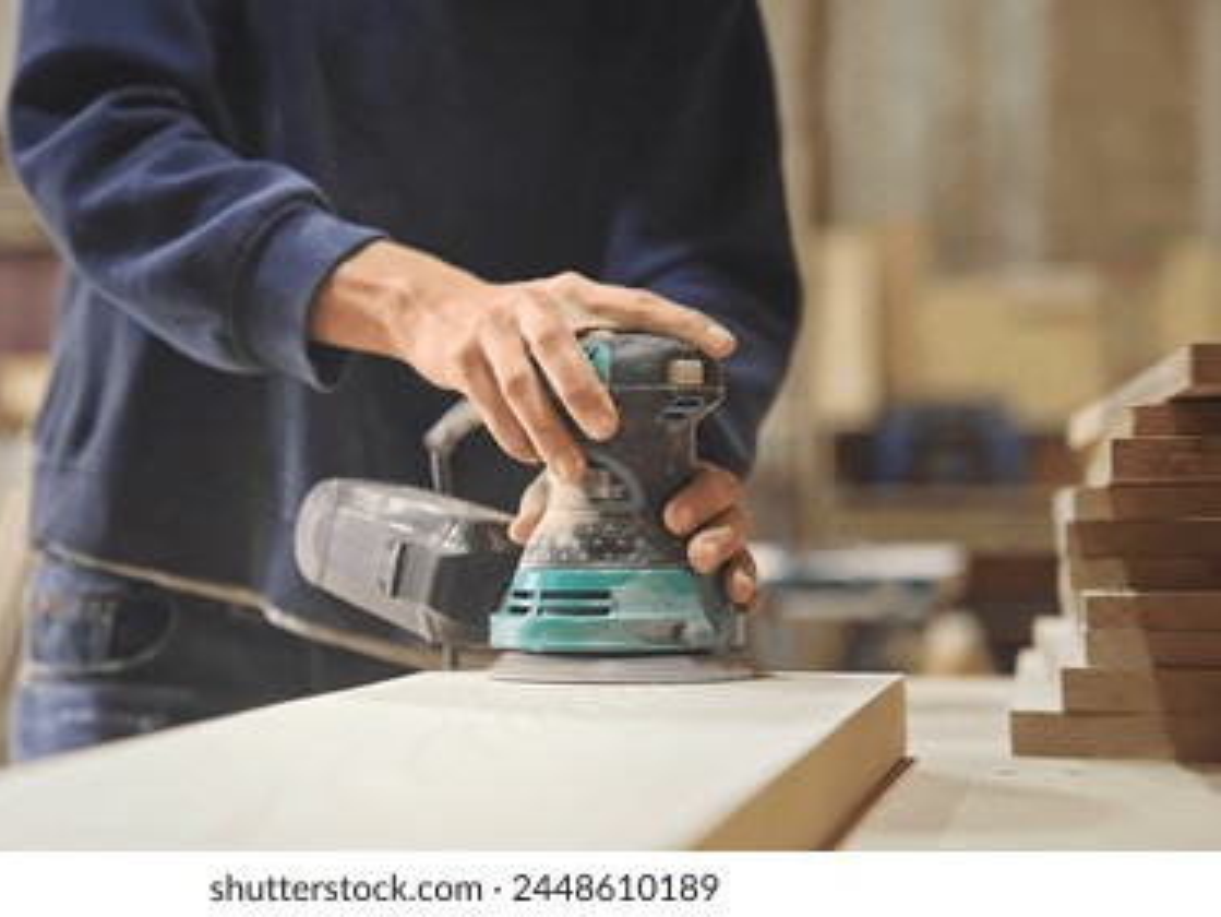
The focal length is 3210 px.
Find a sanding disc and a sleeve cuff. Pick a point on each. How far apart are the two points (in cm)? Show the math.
Sanding disc: pixel (620, 669), depth ≈ 151.5 cm
Sleeve cuff: pixel (296, 293), depth ≈ 158.8 cm
Offset in the image plane ≈ 24.0 cm
Depth offset = 158.8 − 151.5 = 7.3 cm
Distance = √(offset in the image plane² + depth offset²) = √(24.0² + 7.3²) = 25.1 cm
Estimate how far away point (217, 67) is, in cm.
178.6
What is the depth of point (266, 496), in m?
1.799
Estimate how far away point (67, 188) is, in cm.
168.8
